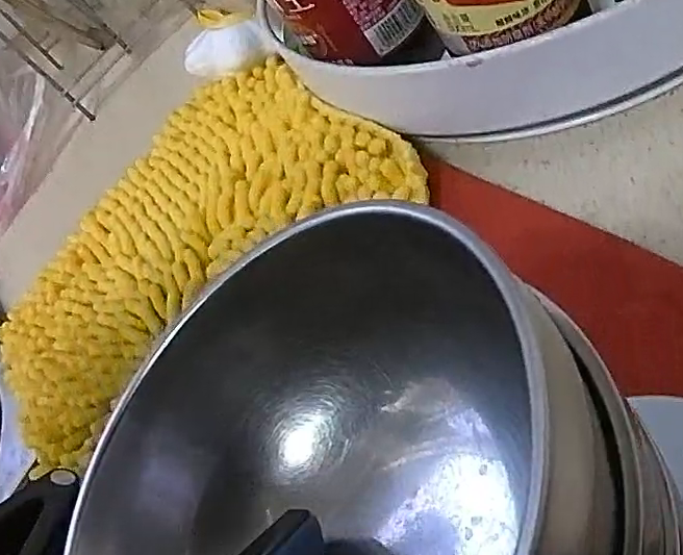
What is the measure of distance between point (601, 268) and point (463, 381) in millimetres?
132

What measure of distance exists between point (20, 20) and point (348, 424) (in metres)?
0.432

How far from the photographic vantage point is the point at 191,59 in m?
0.425

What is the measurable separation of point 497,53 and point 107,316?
230mm

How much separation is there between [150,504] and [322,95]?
23.2 cm

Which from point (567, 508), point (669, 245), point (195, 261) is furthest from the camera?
point (195, 261)

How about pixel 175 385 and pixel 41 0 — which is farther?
pixel 41 0

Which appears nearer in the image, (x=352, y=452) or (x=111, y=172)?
(x=352, y=452)

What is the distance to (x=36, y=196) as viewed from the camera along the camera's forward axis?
540 mm

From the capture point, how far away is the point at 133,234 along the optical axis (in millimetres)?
407

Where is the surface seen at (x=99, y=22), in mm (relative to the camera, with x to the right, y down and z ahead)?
(-180, -184, 525)

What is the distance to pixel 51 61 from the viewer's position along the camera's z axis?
0.519 meters

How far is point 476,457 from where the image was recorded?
0.474ft

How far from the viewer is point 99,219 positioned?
0.432m

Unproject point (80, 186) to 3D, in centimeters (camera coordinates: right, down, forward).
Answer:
(-17.8, -6.3, 50.5)

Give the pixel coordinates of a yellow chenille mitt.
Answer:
(210, 255)

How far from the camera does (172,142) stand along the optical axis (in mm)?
430

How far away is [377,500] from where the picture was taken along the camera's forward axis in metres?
0.154

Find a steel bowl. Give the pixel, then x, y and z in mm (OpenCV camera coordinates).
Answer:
[325, 443], at (-4, 35, 164)
